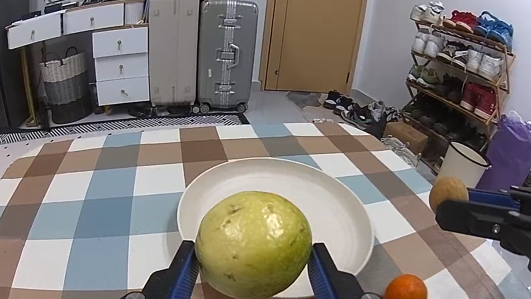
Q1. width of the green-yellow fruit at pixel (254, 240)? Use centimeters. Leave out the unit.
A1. 5

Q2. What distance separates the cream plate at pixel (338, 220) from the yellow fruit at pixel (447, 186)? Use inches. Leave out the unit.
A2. 8

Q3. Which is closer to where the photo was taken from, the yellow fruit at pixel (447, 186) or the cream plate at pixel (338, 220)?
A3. yellow fruit

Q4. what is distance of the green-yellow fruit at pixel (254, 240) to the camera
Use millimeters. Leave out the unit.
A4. 102

